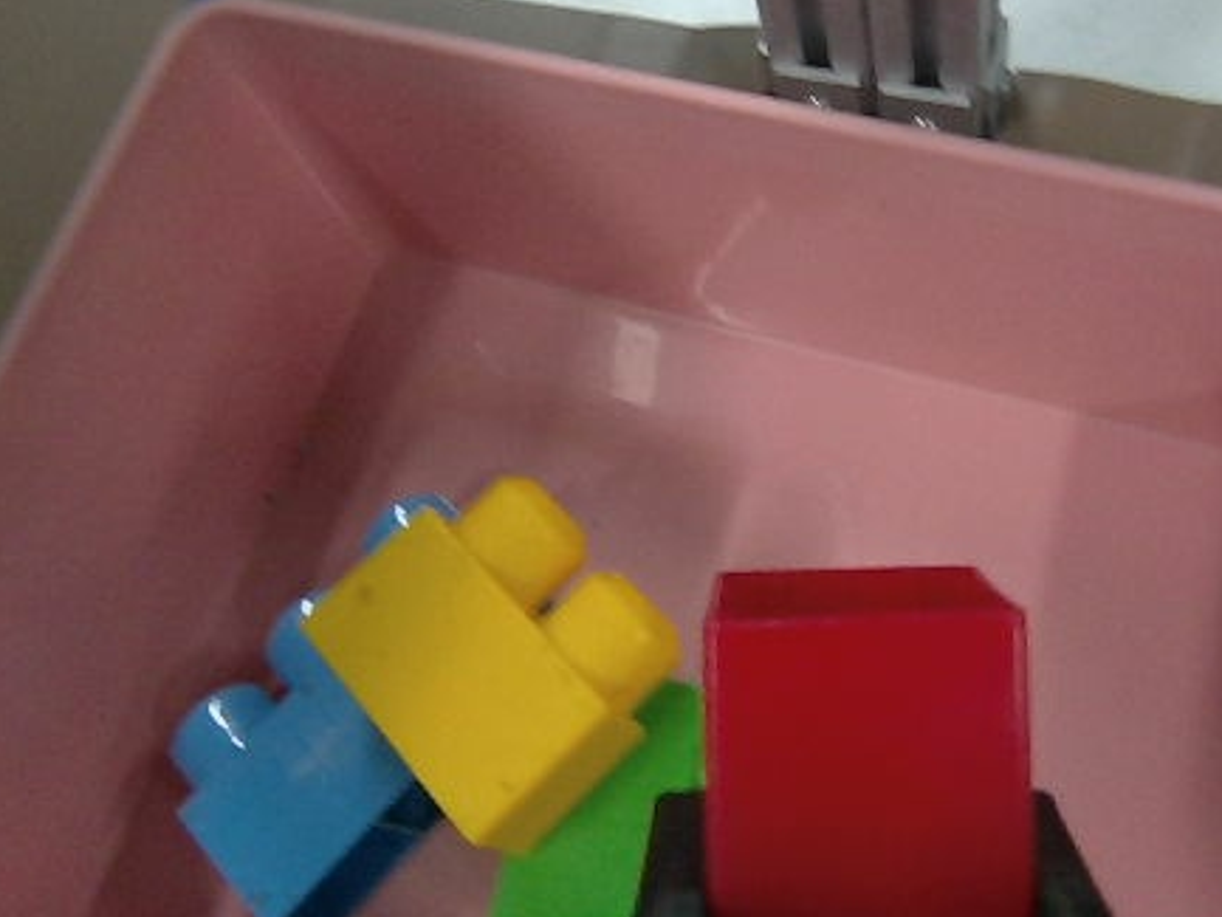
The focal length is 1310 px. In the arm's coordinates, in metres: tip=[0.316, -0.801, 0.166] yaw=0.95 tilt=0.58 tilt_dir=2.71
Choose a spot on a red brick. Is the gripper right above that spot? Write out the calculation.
Red brick: at (862, 777)
Going straight down, the gripper lands at: (853, 870)
Offset right in the image ~ 0.003 m
Offset up in the image ~ 0.004 m
Image right, in the arm's axes = (cos(yaw), sin(yaw)) = (cos(0.95), sin(0.95)) = (0.582, 0.813)
Image up, in the arm's axes = (-sin(yaw), cos(yaw)) = (-0.813, 0.582)
Move = offset right * image right + offset up * image up = 0.003 * (0.582, 0.813) + 0.004 * (-0.813, 0.582) = (-0.002, 0.005) m
New position = tip + move = (0.316, -0.801) + (-0.002, 0.005) = (0.314, -0.796) m
Length of the move = sqrt((-0.002)**2 + 0.005**2) = 0.005 m
Lined up (within 0.02 m)? 0.005 < 0.02, so yes
